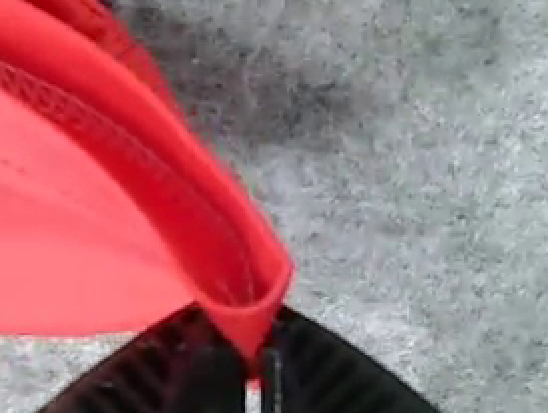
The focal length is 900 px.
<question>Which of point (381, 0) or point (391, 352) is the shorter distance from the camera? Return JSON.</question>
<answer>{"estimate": "point (381, 0)"}</answer>
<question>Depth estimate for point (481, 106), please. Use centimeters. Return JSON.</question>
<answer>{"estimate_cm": 16.3}</answer>
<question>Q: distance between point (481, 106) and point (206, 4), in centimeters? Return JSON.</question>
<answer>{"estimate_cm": 5.3}</answer>
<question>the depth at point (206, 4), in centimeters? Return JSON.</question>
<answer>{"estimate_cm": 15.7}</answer>
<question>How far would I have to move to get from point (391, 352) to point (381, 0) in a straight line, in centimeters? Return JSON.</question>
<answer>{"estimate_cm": 8.3}</answer>
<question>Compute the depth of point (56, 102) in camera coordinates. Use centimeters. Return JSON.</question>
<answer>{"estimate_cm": 14.7}</answer>
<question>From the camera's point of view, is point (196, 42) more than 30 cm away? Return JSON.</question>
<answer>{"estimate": false}</answer>
